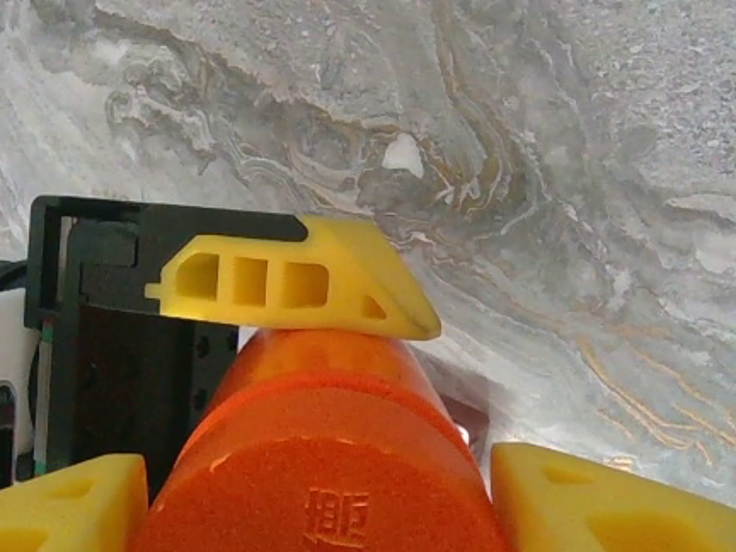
**Question:** which one is more distant point x=549, y=356 or point x=113, y=178
Answer in a sentence.
**Answer:** That's point x=113, y=178.

**Question:** Which is nearer in depth, point x=474, y=375 or point x=145, y=237? Tell me briefly.
**Answer:** Closer: point x=145, y=237

**Question:** Point x=126, y=280 — depth (cm)? Tell me briefly.
**Answer:** 15.1 cm, roughly.

**Question:** How far away from the viewer does point x=26, y=506 sit (cm)? Tell me briefly.
**Answer:** Approximately 7.3 cm.

